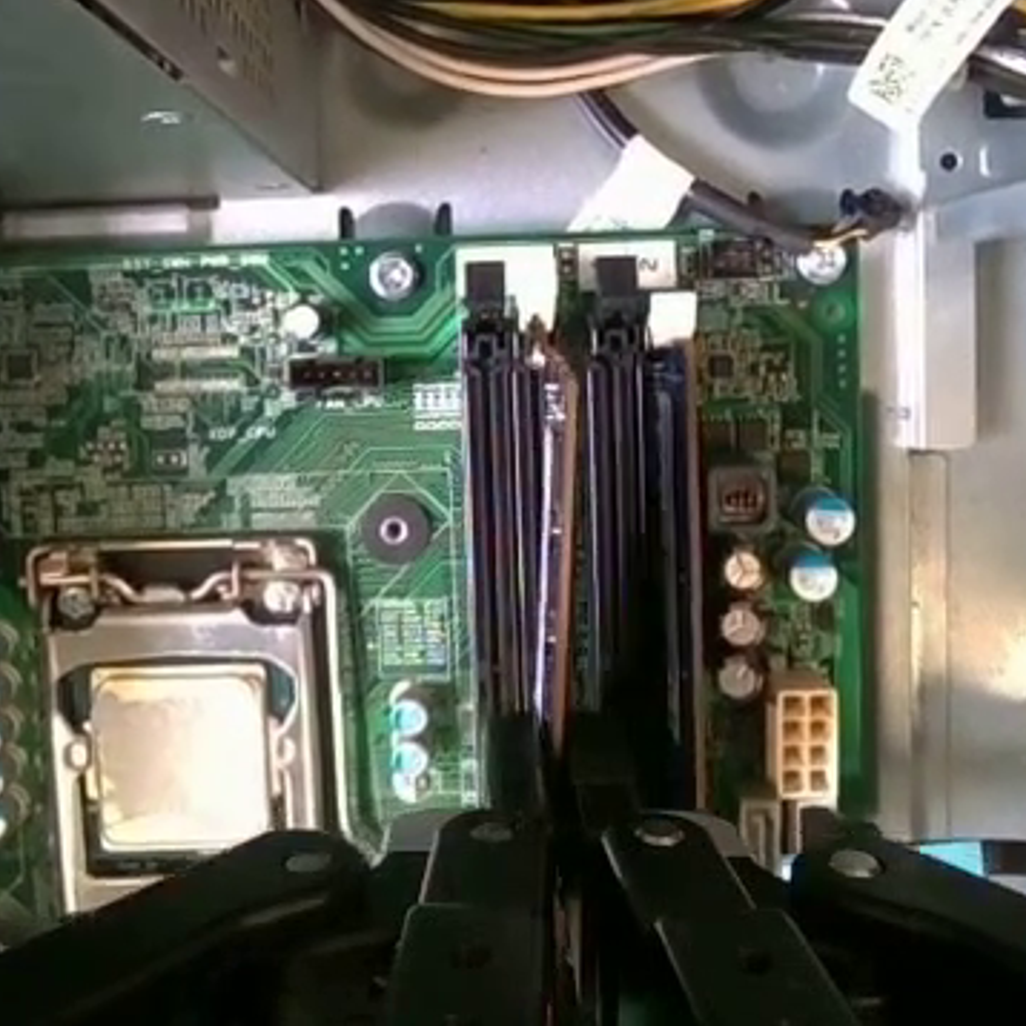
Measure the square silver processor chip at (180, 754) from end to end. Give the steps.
Physical span ~ 3.3 cm
Edge pixels: (177, 663), (185, 849)
Span in the image = sqrt((185 - 177)**2 + (849 - 663)**2) = 186 px
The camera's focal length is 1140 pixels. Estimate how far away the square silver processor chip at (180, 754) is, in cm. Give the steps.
Distance = focal length * physical span / span in the image = 1140 * 3.3 / 186 = 20.2 cm
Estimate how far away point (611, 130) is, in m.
0.195
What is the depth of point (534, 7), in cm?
18.8
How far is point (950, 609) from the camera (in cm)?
21.1
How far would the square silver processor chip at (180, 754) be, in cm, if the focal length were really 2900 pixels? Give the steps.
Distance = focal length * physical span / span in the image = 2900 * 3.3 / 186 = 51.5 cm
